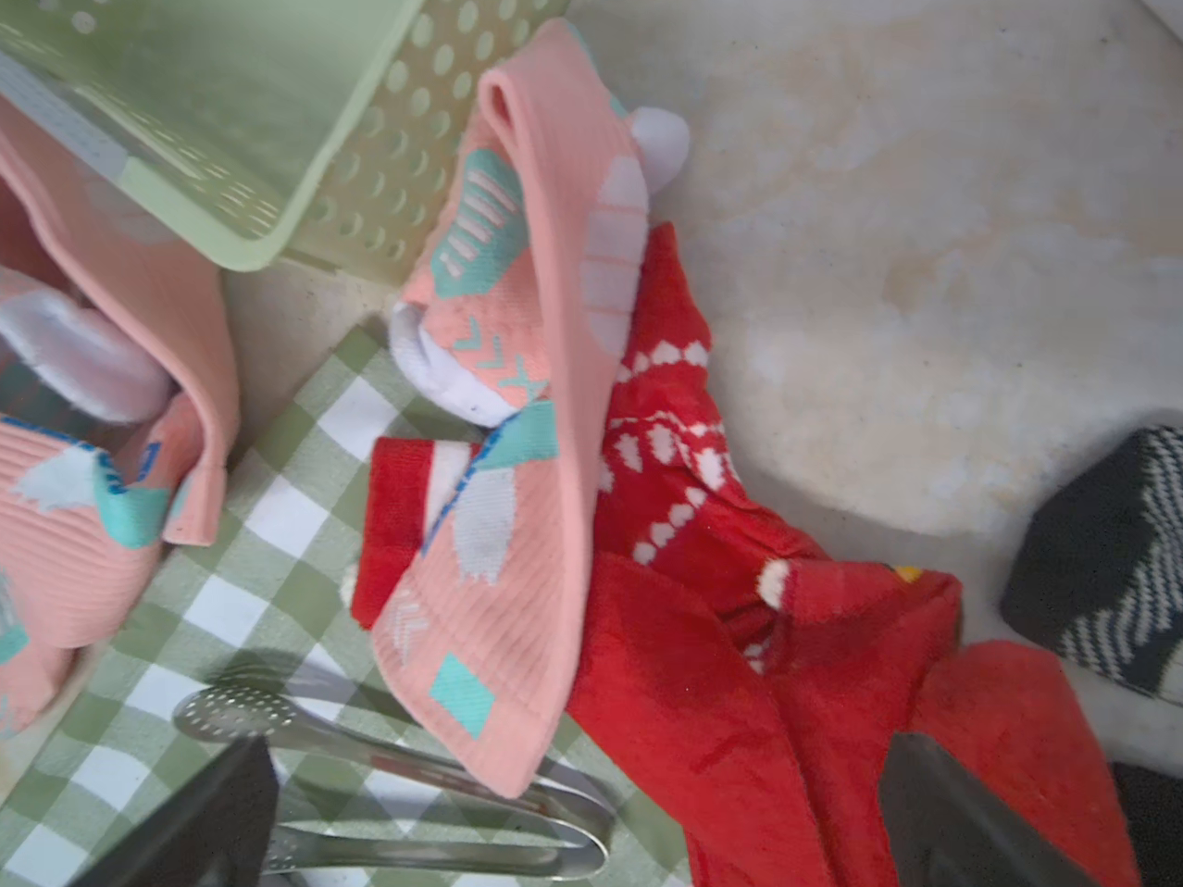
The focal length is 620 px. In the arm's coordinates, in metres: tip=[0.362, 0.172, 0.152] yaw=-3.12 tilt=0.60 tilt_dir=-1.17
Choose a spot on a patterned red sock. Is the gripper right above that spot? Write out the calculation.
Patterned red sock: at (668, 418)
Going straight down, the gripper lands at: (665, 601)
Offset right in the picture ~ -0.001 m
Offset up in the picture ~ 0.053 m
Picture right, in the arm's axes = (cos(yaw), sin(yaw)) = (cos(-3.12), sin(-3.12)) = (-1.000, -0.022)
Picture up, in the arm's axes = (-sin(yaw), cos(yaw)) = (0.022, -1.000)
Move = offset right * picture right + offset up * picture up = -0.001 * (-1.000, -0.022) + 0.053 * (0.022, -1.000) = (0.002, -0.053) m
Target = tip + move = (0.362, 0.172) + (0.002, -0.053) = (0.364, 0.119) m
Distance to move = sqrt(0.002**2 + (-0.053)**2) = 0.053 m
Lined up (within 0.02 m)? 0.053 >= 0.02, so no
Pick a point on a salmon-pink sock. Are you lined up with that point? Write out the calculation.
Salmon-pink sock: at (533, 399)
Going straight down, the gripper lands at: (665, 601)
Offset right in the picture ~ -0.049 m
Offset up in the picture ~ 0.059 m
Picture right, in the arm's axes = (cos(yaw), sin(yaw)) = (cos(-3.12), sin(-3.12)) = (-1.000, -0.022)
Picture up, in the arm's axes = (-sin(yaw), cos(yaw)) = (0.022, -1.000)
Move = offset right * picture right + offset up * picture up = -0.049 * (-1.000, -0.022) + 0.059 * (0.022, -1.000) = (0.050, -0.058) m
Target = tip + move = (0.362, 0.172) + (0.050, -0.058) = (0.412, 0.114) m
Distance to move = sqrt(0.050**2 + (-0.058)**2) = 0.077 m
Lined up (within 0.02 m)? 0.077 >= 0.02, so no
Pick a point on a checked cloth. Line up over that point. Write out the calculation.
Checked cloth: at (245, 571)
Going straight down, the gripper lands at: (665, 601)
Offset right in the picture ~ -0.170 m
Offset up in the picture ~ -0.003 m
Picture right, in the arm's axes = (cos(yaw), sin(yaw)) = (cos(-3.12), sin(-3.12)) = (-1.000, -0.022)
Picture up, in the arm's axes = (-sin(yaw), cos(yaw)) = (0.022, -1.000)
Move = offset right * picture right + offset up * picture up = -0.170 * (-1.000, -0.022) + (-0.003) * (0.022, -1.000) = (0.170, 0.007) m
Target = tip + move = (0.362, 0.172) + (0.170, 0.007) = (0.532, 0.179) m
Distance to move = sqrt(0.170**2 + 0.007**2) = 0.170 m
Lined up already (within 0.02 m)? 0.170 >= 0.02, so no
